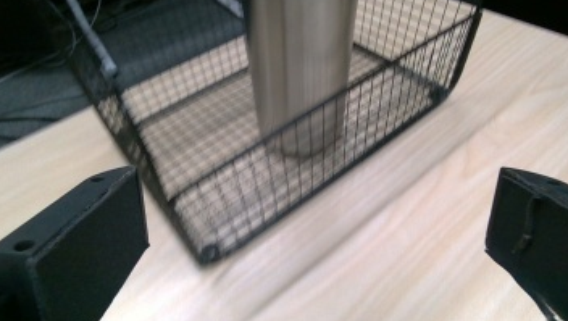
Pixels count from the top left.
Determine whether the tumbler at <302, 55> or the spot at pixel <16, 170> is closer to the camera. the tumbler at <302, 55>
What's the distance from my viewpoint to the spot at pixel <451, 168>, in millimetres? approx. 324 mm
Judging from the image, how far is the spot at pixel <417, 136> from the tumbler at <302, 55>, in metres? approx. 0.16 m
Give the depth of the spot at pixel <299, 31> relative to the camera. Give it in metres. approx. 0.25 m
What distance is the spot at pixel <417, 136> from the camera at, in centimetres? approx. 35 cm
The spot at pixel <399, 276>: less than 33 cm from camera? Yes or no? yes
